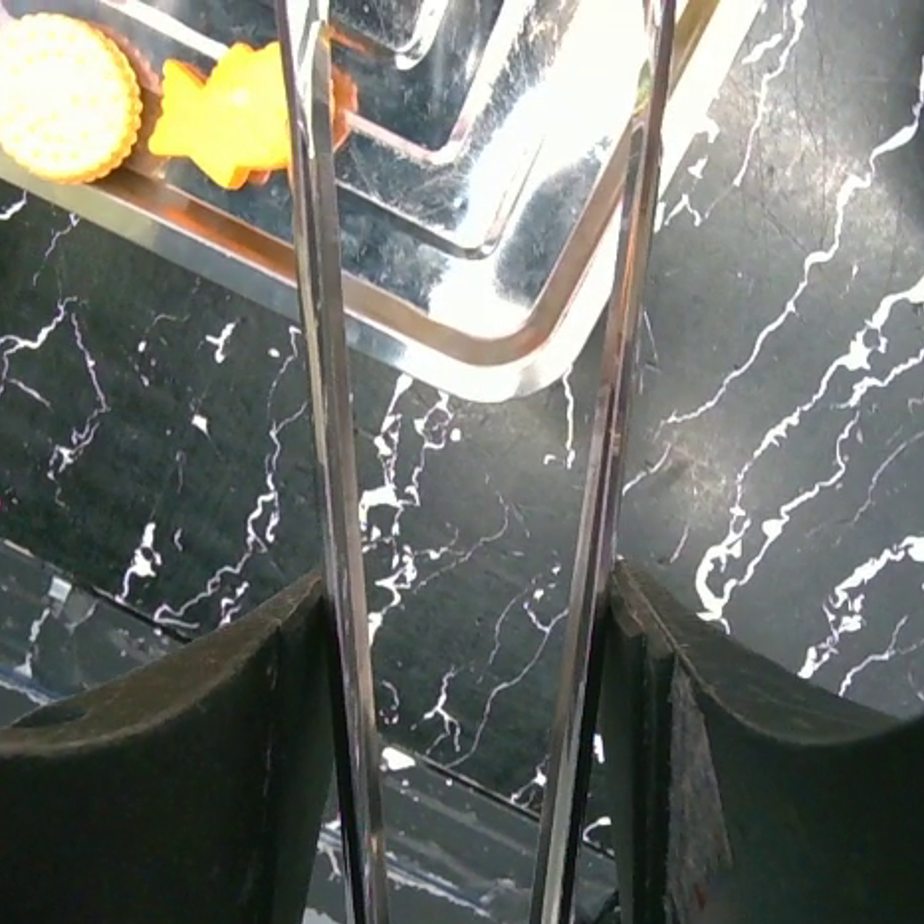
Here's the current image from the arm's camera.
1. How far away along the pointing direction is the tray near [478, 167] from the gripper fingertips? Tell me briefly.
About 15.6 cm.
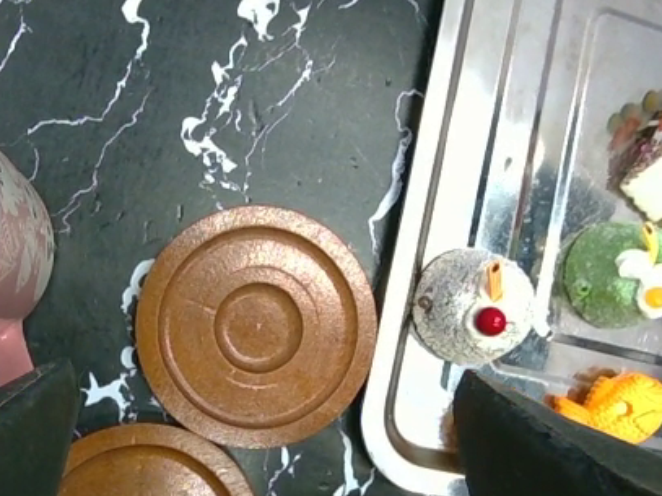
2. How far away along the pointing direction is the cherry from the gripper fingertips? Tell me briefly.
About 9.0 cm.
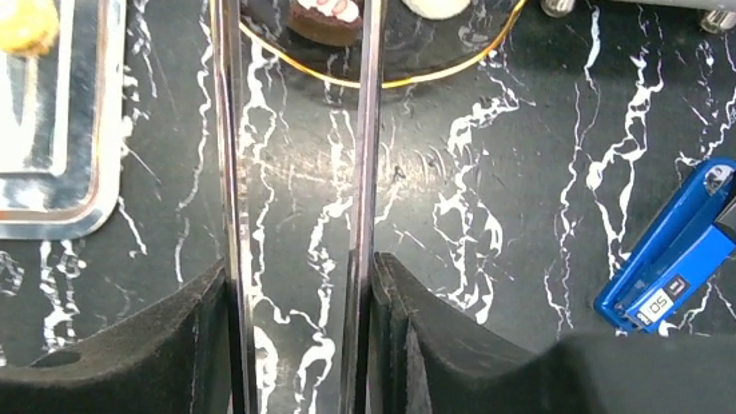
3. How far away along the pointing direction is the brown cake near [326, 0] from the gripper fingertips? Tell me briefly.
About 24.6 cm.
